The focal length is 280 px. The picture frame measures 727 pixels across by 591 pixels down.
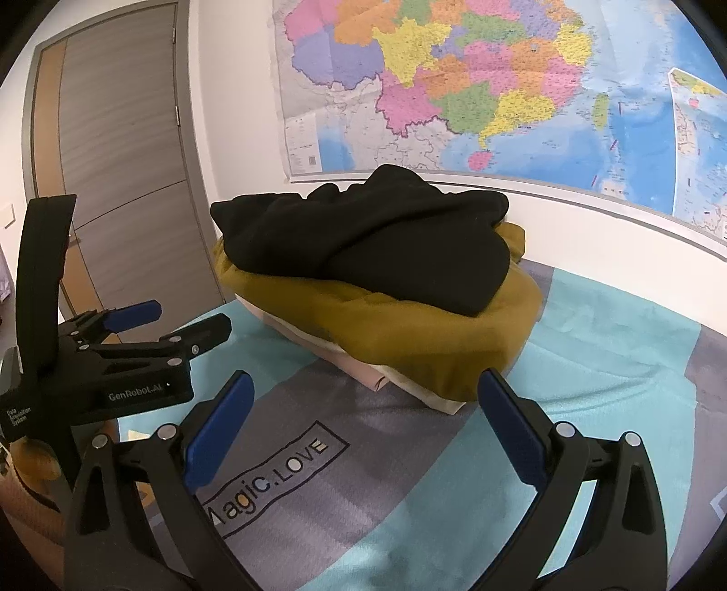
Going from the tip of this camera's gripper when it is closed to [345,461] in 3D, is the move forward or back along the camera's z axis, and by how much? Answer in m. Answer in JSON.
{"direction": "forward", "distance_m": 0.041}

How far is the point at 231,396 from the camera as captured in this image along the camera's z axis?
0.09 m

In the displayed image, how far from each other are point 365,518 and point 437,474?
5.7 cm

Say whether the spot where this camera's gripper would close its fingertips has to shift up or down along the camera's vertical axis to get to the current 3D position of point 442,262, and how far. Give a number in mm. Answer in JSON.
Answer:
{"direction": "up", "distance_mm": 59}

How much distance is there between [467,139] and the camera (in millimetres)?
331

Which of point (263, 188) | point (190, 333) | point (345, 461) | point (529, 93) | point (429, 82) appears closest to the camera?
point (190, 333)

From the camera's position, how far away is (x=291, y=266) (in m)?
0.25

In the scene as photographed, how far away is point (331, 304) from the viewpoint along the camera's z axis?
0.21 metres

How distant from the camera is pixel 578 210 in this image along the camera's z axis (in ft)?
0.86

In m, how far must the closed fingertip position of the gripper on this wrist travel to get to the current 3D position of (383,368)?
0.08

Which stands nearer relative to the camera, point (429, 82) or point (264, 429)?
point (264, 429)

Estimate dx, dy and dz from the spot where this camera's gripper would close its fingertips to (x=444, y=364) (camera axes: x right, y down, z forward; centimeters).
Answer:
(5.2, 1.0, 4.5)

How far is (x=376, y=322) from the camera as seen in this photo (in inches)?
7.50

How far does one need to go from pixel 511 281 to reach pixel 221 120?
3.770 feet

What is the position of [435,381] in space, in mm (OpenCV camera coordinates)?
(48, 59, 179)

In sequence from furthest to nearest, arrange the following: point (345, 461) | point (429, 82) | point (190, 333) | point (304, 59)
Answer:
point (304, 59) → point (429, 82) → point (345, 461) → point (190, 333)

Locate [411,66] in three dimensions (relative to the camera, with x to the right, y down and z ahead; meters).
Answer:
(0.074, -0.351, 0.322)

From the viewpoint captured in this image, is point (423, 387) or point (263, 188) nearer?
point (423, 387)

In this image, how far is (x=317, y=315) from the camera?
0.22 m

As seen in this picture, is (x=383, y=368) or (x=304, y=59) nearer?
(x=383, y=368)

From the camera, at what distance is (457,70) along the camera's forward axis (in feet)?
0.93

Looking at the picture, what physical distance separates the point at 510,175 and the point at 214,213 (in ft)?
1.50

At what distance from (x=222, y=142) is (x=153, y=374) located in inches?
44.68

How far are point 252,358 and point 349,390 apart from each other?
11.8 cm

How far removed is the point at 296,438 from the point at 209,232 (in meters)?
1.33

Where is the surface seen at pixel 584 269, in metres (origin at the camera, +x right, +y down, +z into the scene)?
(0.286, -0.031, 0.281)

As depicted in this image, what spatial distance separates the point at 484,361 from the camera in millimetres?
168
